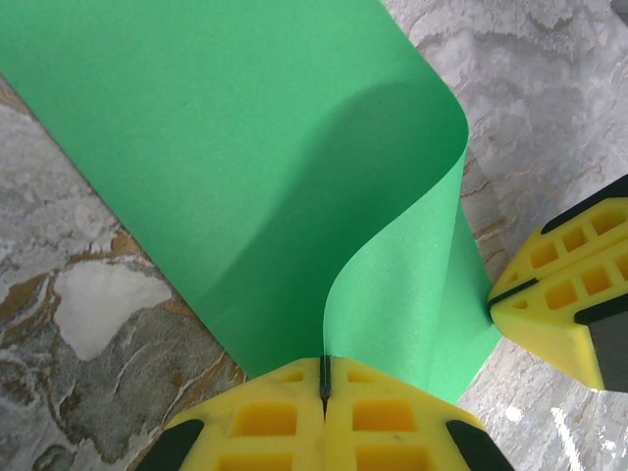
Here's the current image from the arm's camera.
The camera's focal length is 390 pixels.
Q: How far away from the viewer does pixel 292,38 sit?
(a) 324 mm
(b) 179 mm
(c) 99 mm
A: c
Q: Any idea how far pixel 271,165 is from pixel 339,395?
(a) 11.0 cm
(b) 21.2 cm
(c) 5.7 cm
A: c
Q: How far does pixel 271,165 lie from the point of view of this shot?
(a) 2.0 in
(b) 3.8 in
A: b
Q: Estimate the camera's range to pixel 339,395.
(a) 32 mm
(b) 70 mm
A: b
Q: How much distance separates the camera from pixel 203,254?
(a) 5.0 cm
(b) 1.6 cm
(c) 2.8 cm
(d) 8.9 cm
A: d
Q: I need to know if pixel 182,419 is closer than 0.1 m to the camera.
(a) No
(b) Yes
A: b
